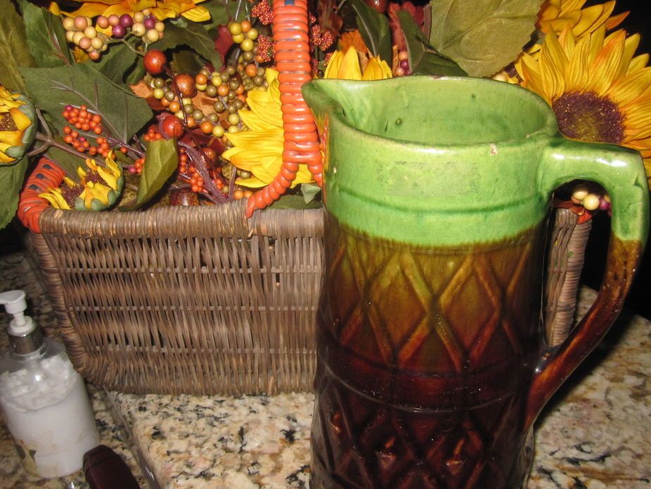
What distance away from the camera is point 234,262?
489mm

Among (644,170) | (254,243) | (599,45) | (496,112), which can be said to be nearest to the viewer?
(644,170)

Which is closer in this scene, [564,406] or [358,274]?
[358,274]

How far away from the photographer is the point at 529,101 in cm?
33

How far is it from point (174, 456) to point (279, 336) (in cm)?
13

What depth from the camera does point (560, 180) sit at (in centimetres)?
30

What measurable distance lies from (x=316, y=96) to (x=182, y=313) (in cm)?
26

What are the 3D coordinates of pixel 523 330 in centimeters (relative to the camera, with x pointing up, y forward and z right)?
(-5, 34, 11)

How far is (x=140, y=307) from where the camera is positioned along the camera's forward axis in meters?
0.52

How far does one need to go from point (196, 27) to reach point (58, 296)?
0.26 meters

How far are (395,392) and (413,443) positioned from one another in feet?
0.12

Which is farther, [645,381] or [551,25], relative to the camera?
[645,381]

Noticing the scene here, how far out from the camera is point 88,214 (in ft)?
1.56

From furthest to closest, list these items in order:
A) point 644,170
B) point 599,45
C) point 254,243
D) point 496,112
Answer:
point 254,243 → point 599,45 → point 496,112 → point 644,170

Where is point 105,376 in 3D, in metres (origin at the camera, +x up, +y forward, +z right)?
(-0.12, 0.55, -0.21)

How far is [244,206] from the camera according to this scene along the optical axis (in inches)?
17.9

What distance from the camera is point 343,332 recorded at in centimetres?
35

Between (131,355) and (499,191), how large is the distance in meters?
0.39

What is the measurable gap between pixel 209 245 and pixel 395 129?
0.19 m

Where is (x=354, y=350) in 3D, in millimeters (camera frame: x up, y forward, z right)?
(-61, 345, 17)

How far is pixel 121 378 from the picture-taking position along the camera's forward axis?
554 millimetres

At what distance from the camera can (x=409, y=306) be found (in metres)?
0.32

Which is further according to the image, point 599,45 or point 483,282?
point 599,45
